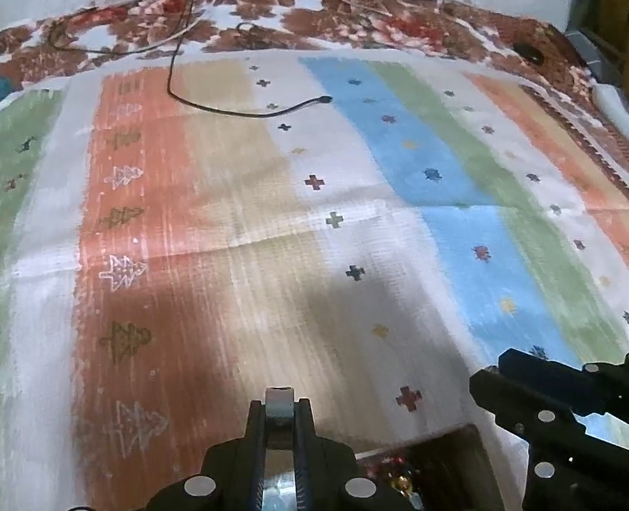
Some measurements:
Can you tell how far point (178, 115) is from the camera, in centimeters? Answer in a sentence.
The camera sees point (178, 115) at a depth of 44.1 cm.
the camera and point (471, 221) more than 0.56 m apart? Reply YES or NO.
NO
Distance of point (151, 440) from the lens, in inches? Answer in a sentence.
Point (151, 440) is at a depth of 8.1 in.
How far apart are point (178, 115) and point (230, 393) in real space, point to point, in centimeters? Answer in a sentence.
From point (178, 115) to point (230, 393) it is 35.3 cm.
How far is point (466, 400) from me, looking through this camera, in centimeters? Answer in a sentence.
Point (466, 400) sits 25.9 cm from the camera.
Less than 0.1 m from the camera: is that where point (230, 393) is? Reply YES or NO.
NO
